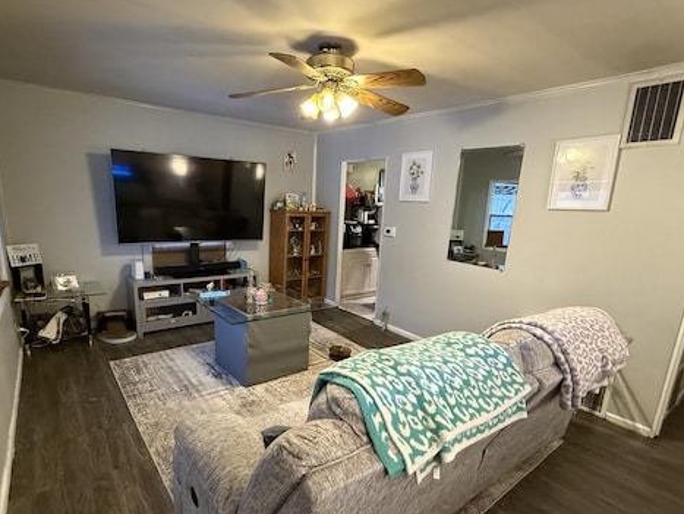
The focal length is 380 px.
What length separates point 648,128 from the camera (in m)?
2.64

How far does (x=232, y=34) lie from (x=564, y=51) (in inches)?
75.1

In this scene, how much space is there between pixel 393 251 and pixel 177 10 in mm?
3010

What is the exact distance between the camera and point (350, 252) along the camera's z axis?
17.5ft

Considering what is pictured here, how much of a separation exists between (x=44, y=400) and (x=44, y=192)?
6.65ft

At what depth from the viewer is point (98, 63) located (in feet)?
9.02

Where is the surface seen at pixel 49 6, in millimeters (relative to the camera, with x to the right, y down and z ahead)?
(-1463, -1230, 1941)

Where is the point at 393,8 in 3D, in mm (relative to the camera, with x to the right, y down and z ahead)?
(234, -1157, 1919)

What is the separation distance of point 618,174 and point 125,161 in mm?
4108

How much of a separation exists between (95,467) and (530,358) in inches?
91.1

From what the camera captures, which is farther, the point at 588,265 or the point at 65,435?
the point at 588,265

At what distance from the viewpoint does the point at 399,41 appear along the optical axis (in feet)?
7.51

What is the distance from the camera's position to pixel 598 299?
2839 millimetres

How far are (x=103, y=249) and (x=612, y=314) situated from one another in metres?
4.60

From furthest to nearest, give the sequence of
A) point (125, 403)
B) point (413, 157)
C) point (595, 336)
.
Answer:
point (413, 157), point (125, 403), point (595, 336)

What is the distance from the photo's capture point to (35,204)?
136 inches

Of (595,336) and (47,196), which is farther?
(47,196)

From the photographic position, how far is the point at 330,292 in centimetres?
528

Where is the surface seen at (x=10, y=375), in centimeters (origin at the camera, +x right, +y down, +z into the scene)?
(-229, 83, 242)

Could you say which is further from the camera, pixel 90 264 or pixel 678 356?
pixel 90 264

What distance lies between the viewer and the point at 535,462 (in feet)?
7.25

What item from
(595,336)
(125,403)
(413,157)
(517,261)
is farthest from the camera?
(413,157)

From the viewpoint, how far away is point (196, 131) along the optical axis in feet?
14.0
